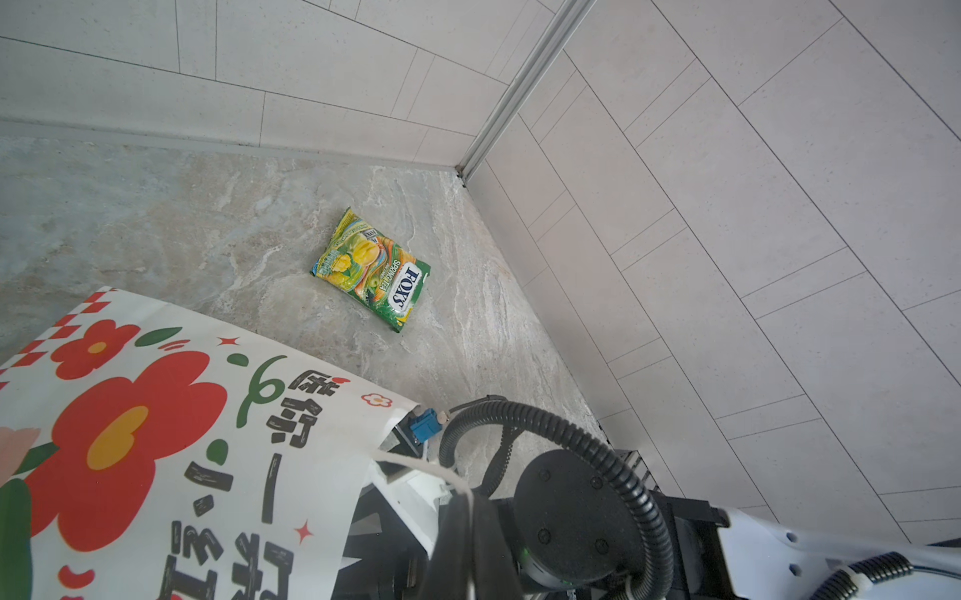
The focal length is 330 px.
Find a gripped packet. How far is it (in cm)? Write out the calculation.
Position in the image: (365, 263)
Edges: (331, 240), (416, 300)
Size in pixels = √((416 − 331)² + (300 − 240)²) = 104 px
Actual size ≈ 15.2 cm
Distance = focal length × actual size ÷ size in pixels = 330 × 15.2 ÷ 104 = 48.2 cm
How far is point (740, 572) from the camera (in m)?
0.188
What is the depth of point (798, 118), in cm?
45.0
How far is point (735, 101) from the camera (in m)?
0.486
